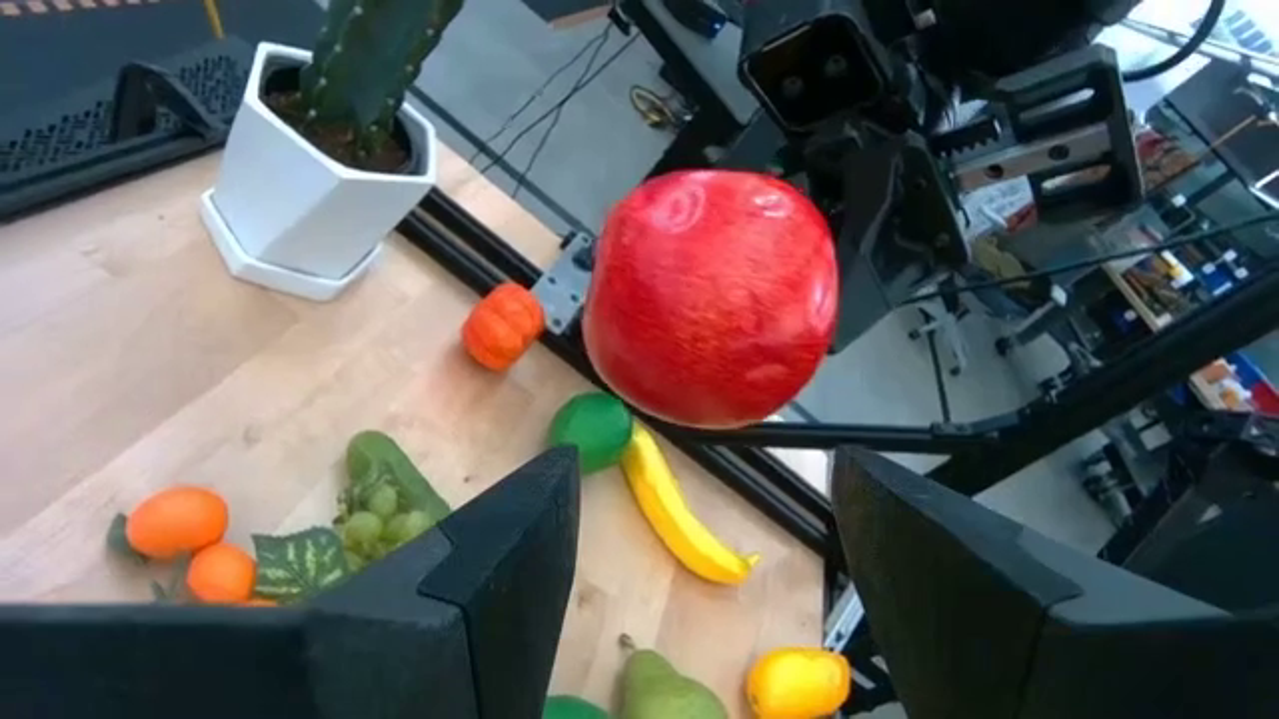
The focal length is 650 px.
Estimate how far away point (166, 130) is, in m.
0.51
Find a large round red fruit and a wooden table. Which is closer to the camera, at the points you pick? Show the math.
Large round red fruit: pixel (714, 298), depth: about 16.6 cm
Wooden table: pixel (120, 408), depth: about 38.5 cm
Depths: 16.6 < 38.5
Closer: large round red fruit
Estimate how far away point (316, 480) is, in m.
0.43
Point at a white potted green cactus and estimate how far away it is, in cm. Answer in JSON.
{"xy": [322, 140], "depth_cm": 43.9}
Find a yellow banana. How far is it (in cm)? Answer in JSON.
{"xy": [678, 512], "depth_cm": 58.3}
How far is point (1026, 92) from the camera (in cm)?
21.4
